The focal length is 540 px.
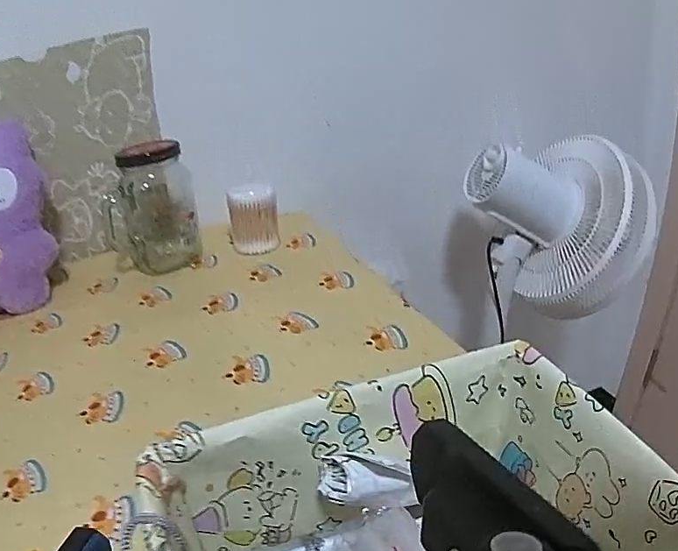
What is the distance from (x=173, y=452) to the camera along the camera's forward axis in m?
0.198

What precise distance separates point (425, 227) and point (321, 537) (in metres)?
0.690

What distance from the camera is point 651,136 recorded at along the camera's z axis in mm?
1051

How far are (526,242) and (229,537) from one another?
655 millimetres

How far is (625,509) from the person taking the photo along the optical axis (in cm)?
19.5

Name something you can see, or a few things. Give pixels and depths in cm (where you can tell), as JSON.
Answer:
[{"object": "glass jar", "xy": [158, 209]}, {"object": "table", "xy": [88, 380], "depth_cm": 41.1}]

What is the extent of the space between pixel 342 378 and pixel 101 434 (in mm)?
185

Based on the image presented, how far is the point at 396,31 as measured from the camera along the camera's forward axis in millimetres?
734

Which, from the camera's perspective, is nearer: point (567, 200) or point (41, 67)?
point (41, 67)

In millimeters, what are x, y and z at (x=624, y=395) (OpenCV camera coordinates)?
(781, 289, 1301)

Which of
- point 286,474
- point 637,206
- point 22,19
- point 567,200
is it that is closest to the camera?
point 286,474

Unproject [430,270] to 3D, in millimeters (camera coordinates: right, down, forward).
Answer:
(157, -11, 926)

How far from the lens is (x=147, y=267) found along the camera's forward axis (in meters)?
0.591

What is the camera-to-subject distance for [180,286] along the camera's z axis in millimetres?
560

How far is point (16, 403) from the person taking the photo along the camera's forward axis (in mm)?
384

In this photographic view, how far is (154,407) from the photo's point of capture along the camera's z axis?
1.240 ft

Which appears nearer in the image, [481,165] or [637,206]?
[637,206]

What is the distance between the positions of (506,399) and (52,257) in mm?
506
